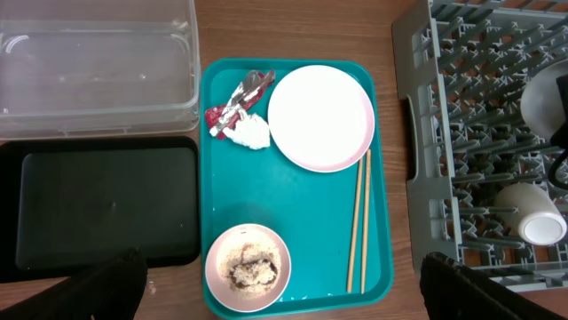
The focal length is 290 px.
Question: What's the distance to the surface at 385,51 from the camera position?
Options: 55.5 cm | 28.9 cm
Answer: 55.5 cm

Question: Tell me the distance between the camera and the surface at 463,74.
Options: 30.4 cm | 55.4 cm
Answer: 55.4 cm

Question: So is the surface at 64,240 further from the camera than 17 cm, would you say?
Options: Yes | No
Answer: Yes

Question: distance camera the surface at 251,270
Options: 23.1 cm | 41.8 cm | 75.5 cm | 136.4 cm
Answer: 41.8 cm

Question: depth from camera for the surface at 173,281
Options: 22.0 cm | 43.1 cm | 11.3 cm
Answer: 43.1 cm

